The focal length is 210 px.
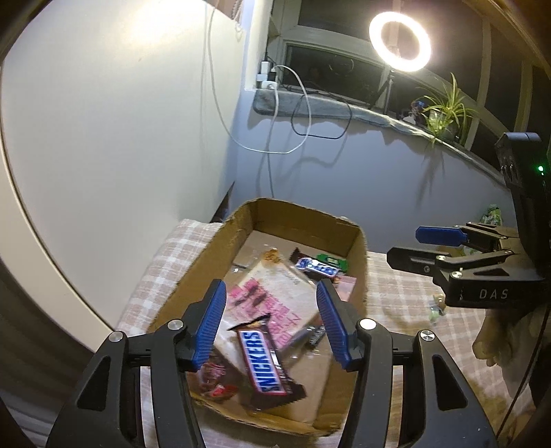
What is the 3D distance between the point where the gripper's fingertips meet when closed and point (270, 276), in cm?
7.1

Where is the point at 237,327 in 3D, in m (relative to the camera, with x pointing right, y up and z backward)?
(-0.027, -0.078, -0.155)

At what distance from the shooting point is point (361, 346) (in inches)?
2.61

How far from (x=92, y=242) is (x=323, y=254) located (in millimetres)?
297

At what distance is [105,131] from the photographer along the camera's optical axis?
14.3 centimetres

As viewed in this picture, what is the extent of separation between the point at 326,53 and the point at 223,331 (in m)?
1.473

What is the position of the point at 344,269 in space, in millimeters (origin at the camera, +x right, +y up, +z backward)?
(102, -56, -281)

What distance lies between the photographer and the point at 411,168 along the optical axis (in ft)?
2.001

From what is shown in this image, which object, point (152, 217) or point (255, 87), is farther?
point (255, 87)

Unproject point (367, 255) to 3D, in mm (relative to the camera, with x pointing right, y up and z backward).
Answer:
(112, -30, -229)

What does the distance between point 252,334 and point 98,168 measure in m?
0.208

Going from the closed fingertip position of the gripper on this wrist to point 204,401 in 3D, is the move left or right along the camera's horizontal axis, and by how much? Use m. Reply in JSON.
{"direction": "left", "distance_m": 0.048}

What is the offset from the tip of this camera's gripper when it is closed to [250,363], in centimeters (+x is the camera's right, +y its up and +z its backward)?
(-1.5, -6.2, 0.0)

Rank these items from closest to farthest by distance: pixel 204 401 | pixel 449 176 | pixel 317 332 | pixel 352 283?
pixel 204 401, pixel 317 332, pixel 352 283, pixel 449 176

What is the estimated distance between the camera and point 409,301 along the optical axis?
0.856 ft

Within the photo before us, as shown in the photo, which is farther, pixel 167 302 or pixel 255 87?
pixel 255 87

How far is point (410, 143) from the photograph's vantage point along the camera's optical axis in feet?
1.830

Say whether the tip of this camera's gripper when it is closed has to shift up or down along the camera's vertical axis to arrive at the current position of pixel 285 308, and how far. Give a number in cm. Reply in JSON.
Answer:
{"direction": "down", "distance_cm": 3.4}

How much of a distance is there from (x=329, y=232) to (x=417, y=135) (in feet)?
1.848

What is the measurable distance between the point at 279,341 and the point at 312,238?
18.5cm

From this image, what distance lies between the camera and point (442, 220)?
70.2cm

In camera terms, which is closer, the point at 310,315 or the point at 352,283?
the point at 310,315

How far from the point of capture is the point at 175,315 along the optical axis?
0.173m

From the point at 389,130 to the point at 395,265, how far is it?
60.2 cm

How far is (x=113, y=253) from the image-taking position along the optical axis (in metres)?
0.194

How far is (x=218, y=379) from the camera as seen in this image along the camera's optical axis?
0.139 metres

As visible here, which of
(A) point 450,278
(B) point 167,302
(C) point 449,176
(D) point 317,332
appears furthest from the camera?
(C) point 449,176
